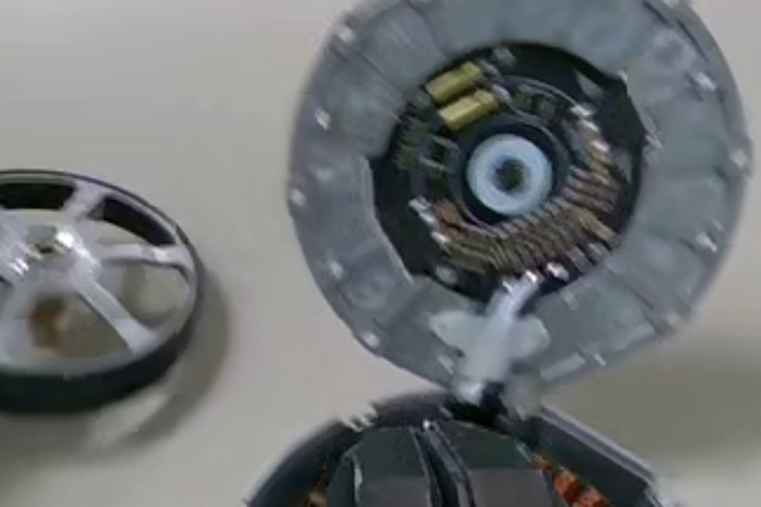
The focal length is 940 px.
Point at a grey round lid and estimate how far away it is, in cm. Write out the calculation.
Pixel: (522, 146)
Opposite edges: (314, 272), (721, 58)
Apparent size = √((721 - 314)² + (272 - 58)²) = 460 px
Physical size ≈ 8.9 cm
Depth = focal length · physical size / apparent size = 940 · 8.9 / 460 = 18.2 cm
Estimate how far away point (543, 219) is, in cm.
19.0
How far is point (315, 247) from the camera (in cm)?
19.3
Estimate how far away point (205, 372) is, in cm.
24.9
